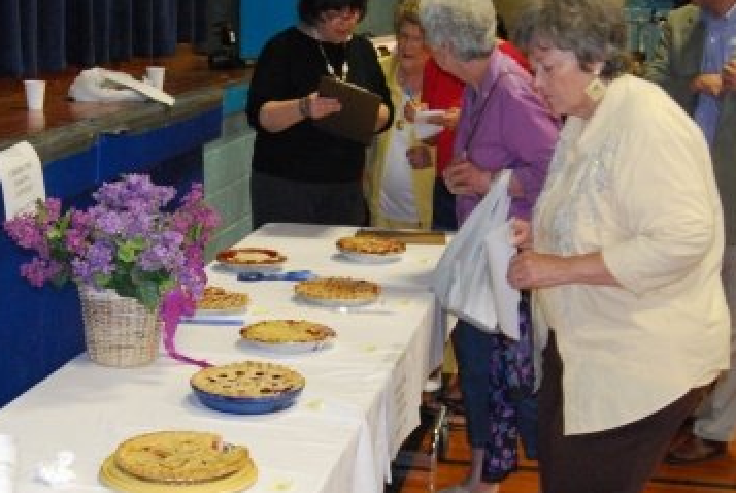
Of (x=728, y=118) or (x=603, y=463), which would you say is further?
(x=728, y=118)

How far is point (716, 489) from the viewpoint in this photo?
4.24 m

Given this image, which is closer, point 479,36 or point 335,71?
point 479,36

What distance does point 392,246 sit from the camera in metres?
3.63

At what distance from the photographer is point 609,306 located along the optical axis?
8.34 ft

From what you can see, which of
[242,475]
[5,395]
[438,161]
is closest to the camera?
[242,475]

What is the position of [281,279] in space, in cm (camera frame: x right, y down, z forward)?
(-22, 8, 337)

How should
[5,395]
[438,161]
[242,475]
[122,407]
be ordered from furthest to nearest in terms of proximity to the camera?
1. [438,161]
2. [5,395]
3. [122,407]
4. [242,475]

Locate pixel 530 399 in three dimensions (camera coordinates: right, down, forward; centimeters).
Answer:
(42, 40, 346)

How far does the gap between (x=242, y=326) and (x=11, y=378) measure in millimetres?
560

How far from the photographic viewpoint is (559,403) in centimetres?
273

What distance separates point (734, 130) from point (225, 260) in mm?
1718

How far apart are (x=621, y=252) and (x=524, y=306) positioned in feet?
3.08

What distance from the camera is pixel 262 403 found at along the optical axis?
2.30m

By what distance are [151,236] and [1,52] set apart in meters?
2.12

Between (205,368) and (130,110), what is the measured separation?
121 cm

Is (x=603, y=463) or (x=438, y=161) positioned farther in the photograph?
(x=438, y=161)

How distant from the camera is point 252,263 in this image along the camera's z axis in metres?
3.44

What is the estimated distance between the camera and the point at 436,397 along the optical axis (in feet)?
14.8

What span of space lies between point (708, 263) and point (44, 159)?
145cm

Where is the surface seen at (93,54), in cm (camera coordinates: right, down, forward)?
(-102, -71, 493)

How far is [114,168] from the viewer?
3.44 metres

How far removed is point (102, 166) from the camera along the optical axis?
334 centimetres
